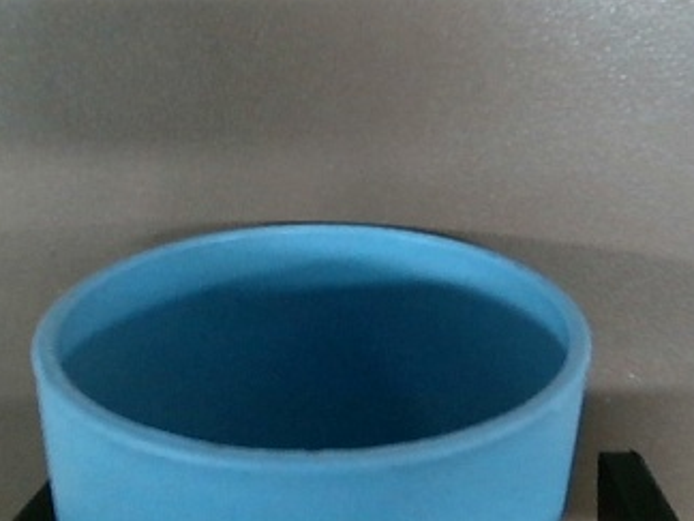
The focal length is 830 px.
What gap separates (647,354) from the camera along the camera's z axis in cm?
15.6

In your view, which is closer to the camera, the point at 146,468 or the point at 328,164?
the point at 146,468

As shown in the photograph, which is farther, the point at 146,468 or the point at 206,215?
the point at 206,215

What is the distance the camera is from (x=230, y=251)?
15.3 cm

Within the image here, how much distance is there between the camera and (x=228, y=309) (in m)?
0.16

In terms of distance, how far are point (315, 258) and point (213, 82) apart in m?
0.04

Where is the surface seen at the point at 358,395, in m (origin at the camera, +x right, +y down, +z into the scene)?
(0.003, 0.026, 0.164)

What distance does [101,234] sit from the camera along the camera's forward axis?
0.16m

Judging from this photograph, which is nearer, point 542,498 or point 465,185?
point 542,498

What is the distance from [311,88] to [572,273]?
2.31 inches

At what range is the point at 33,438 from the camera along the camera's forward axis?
17.4 cm

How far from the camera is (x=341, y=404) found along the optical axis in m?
0.17

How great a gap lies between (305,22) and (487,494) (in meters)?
0.09

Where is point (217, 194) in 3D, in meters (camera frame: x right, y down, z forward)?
(-0.024, -0.013, 0.155)

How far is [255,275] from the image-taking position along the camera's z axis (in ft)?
0.51

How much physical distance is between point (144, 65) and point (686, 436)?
0.12m

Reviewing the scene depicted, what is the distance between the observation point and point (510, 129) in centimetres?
14.6

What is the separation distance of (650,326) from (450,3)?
7.1 cm

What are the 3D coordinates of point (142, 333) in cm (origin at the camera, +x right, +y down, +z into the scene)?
(-3.5, 1.2, 14.9)

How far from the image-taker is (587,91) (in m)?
0.14

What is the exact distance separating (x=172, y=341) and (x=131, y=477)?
0.05 metres
